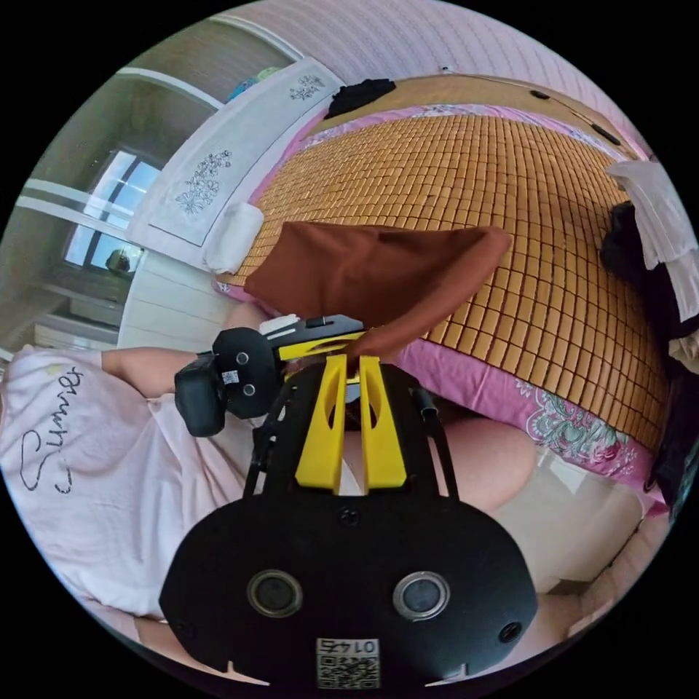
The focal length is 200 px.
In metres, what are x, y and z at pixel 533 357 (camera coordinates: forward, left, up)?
(0.218, -0.258, -0.002)

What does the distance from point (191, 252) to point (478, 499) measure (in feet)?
4.581

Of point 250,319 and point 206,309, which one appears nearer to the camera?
point 250,319

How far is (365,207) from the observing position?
16.43 inches

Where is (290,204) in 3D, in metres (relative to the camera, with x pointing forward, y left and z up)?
(0.608, 0.217, 0.552)

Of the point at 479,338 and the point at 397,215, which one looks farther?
the point at 397,215

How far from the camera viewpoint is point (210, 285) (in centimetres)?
105.4

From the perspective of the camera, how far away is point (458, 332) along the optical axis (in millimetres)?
280

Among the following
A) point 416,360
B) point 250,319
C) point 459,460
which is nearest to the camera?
point 459,460

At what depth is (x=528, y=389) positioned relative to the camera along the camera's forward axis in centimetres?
22.0

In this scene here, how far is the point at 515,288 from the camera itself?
0.793ft

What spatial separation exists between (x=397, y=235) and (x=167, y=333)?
139.1 cm

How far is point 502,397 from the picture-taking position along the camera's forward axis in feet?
0.802

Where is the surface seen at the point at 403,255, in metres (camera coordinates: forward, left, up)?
(0.306, -0.088, 0.165)

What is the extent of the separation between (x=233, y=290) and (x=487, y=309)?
0.830m

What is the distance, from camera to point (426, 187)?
1.142 ft

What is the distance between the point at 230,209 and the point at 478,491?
3.568 feet

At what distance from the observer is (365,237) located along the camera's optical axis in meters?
0.338

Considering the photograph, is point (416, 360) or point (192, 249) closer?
point (416, 360)

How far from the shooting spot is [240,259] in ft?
2.158

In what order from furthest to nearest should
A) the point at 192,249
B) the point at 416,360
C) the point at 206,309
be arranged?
the point at 206,309 > the point at 192,249 > the point at 416,360

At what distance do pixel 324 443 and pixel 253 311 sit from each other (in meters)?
0.604

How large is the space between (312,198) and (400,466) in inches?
29.34
